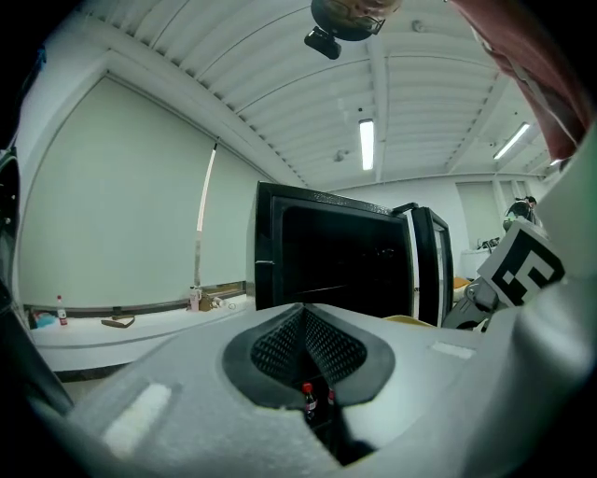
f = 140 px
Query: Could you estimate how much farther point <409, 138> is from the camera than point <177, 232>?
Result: 0.54 m.
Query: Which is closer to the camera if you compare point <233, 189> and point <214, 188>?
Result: Point <214, 188>.
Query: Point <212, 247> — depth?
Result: 1.57 m.
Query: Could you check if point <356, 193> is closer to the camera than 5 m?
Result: Yes.
